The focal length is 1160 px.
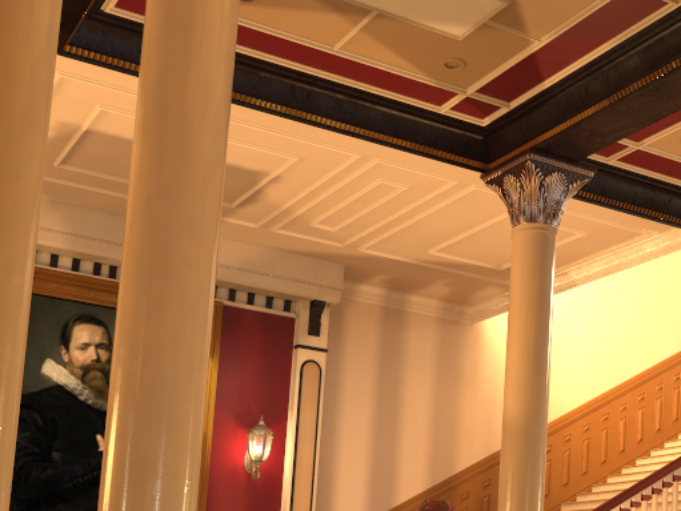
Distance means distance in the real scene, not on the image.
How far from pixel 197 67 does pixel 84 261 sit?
8.47 m

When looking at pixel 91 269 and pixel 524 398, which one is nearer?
pixel 524 398

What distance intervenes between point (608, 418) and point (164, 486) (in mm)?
12502

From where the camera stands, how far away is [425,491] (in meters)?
14.1

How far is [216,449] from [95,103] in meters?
4.40

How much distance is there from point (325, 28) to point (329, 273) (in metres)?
5.48

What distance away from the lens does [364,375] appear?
1410 centimetres

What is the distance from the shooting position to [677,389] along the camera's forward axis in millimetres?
16365

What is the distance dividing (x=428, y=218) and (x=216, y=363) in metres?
2.90

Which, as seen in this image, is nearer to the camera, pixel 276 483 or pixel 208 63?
pixel 208 63

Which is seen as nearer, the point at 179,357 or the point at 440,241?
the point at 179,357

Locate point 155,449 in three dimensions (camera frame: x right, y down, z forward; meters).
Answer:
(-0.65, 0.68, 4.06)

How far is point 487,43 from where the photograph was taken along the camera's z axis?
27.3 ft

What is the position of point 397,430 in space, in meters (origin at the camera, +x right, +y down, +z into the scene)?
(0.72, 2.14, 14.13)

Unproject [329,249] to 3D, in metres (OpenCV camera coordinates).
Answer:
(-0.12, -0.04, 13.13)

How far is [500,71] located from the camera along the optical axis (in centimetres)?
863

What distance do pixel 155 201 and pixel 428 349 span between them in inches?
414

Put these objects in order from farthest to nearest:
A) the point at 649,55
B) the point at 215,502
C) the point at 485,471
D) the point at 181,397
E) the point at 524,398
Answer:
the point at 485,471
the point at 215,502
the point at 524,398
the point at 649,55
the point at 181,397

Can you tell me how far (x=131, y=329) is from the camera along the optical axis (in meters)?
4.22

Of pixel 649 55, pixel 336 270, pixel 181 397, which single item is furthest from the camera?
pixel 336 270

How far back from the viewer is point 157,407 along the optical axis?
4106 millimetres

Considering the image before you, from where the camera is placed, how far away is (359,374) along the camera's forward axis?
14.1 metres

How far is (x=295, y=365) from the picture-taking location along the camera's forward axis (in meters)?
13.4
